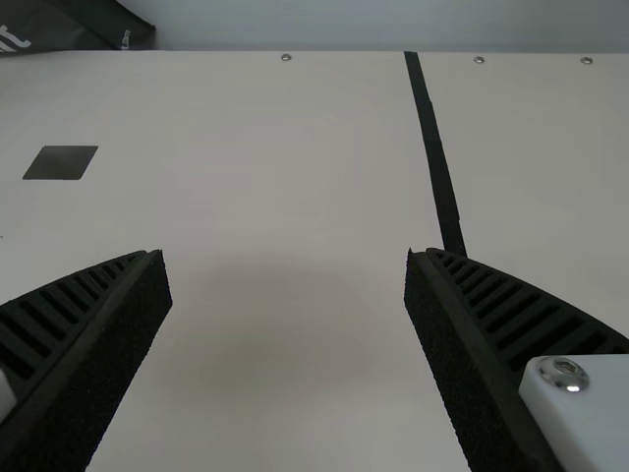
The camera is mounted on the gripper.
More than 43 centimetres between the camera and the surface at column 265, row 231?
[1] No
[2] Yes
1
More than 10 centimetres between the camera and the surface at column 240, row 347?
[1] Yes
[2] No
1
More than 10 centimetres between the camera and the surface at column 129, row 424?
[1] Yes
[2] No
1
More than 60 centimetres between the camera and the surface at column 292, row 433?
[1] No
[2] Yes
1
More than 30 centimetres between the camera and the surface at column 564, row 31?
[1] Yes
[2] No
1
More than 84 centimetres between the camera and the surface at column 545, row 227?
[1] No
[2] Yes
1
